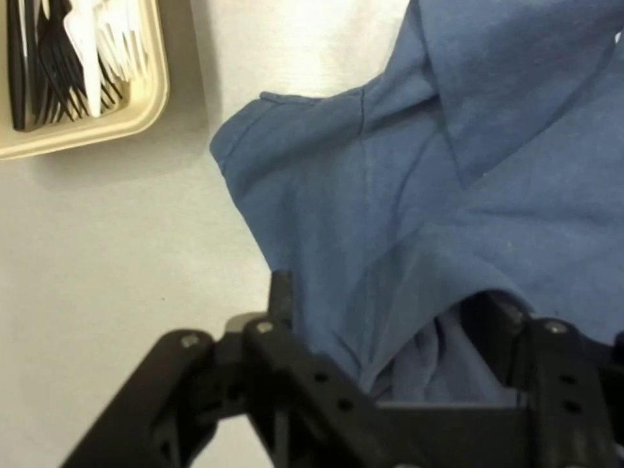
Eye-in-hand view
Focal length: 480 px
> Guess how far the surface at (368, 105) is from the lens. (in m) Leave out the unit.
0.25
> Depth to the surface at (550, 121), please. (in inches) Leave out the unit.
9
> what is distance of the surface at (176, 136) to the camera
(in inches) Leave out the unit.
12
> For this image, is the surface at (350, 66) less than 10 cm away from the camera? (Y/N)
N
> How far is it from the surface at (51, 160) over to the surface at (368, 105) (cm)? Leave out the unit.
24
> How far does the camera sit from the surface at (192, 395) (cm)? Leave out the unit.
11
